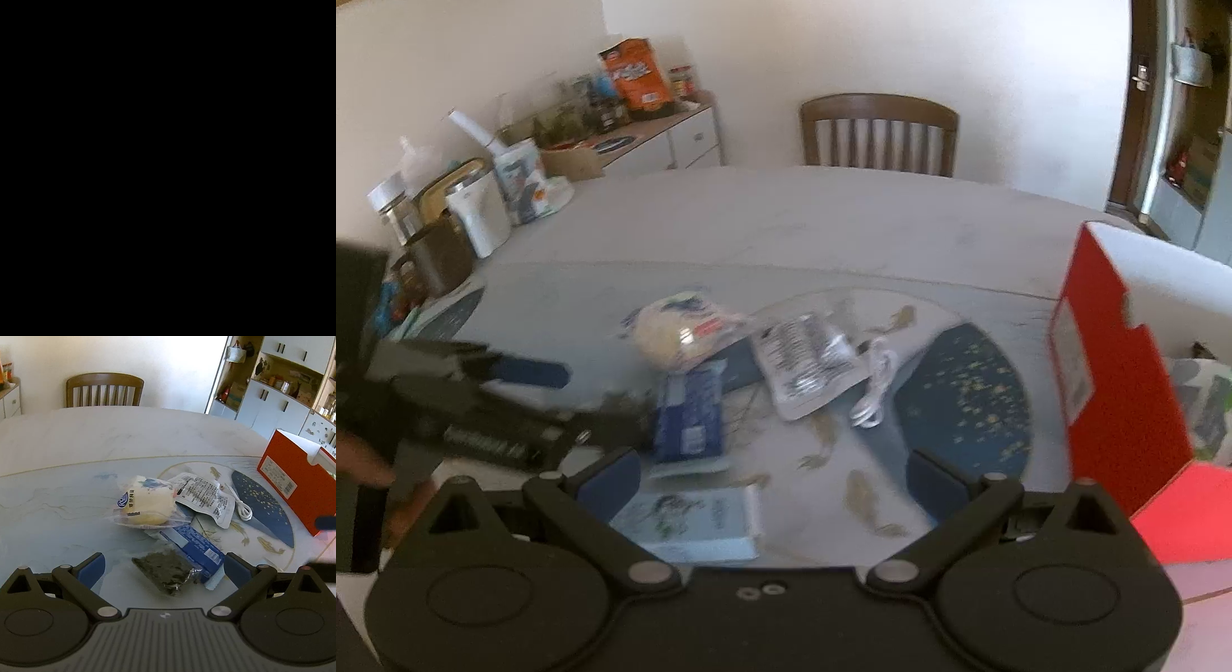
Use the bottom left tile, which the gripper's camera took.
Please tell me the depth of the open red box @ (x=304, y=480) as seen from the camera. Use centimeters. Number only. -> 30.4
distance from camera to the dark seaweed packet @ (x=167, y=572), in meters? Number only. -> 0.159
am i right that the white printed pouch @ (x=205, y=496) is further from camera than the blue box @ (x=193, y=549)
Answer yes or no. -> Yes.
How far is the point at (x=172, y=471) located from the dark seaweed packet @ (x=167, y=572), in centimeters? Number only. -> 20.3
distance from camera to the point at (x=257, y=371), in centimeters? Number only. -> 200.7
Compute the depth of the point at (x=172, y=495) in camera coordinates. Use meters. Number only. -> 0.210
